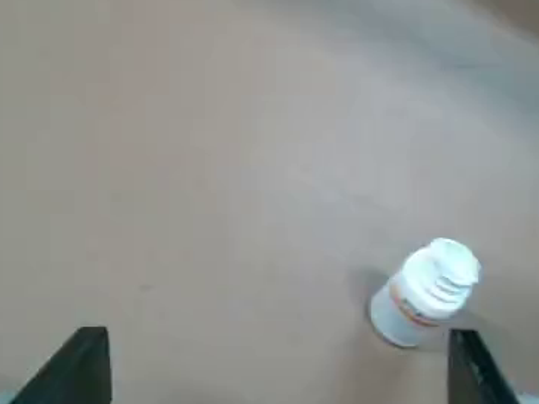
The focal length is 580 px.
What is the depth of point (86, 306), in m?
0.24
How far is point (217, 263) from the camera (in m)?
0.28
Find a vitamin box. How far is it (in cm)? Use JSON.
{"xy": [426, 293], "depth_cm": 26.9}
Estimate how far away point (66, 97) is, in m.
0.32
